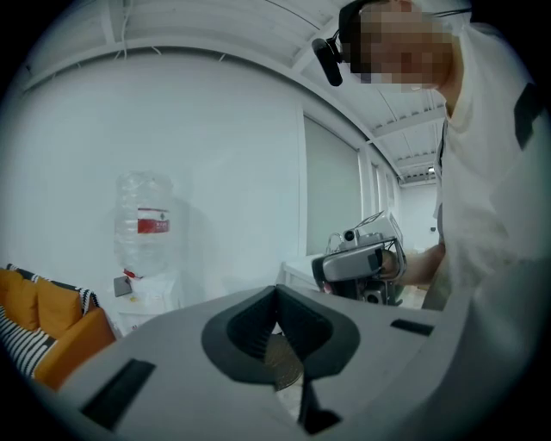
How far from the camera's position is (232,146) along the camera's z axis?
33.05 inches

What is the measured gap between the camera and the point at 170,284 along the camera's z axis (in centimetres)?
45.2

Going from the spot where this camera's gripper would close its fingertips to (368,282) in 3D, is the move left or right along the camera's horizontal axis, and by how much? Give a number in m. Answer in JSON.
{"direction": "right", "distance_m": 0.135}

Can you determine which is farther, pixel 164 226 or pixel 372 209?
pixel 372 209

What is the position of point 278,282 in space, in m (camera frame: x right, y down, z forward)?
(0.029, 0.500, 0.992)

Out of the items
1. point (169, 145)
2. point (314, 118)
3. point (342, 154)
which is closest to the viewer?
point (169, 145)

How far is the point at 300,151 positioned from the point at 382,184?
8.897 ft

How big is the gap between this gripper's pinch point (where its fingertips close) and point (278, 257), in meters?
0.919

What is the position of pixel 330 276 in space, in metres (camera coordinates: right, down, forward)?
(0.057, 0.057, 0.122)

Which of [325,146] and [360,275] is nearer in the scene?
[360,275]

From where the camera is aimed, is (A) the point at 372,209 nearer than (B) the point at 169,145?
No

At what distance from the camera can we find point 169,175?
2.113ft

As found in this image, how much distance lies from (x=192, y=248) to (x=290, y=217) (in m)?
0.752

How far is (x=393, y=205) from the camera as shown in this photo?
278.4 cm

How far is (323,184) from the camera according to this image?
149.1 centimetres

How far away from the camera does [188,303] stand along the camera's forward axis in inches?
26.23

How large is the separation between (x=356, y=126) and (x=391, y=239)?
2.506 metres

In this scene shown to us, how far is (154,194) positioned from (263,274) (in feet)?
2.754

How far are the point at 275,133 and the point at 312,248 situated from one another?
118.9 cm

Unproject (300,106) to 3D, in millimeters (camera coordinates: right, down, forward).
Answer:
(284, -1301, 1171)

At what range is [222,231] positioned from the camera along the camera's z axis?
80.3cm

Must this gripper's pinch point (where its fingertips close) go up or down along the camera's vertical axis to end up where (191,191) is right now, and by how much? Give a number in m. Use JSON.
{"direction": "up", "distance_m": 0.237}

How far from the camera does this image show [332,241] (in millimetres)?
1317

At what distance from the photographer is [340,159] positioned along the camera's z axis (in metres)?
1.756

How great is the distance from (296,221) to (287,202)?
18.2cm

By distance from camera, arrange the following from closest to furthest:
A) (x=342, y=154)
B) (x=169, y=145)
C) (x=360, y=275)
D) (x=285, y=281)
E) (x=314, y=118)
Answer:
1. (x=360, y=275)
2. (x=169, y=145)
3. (x=285, y=281)
4. (x=314, y=118)
5. (x=342, y=154)

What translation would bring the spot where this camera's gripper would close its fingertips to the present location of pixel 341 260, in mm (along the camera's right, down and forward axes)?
(62, -12, 15)
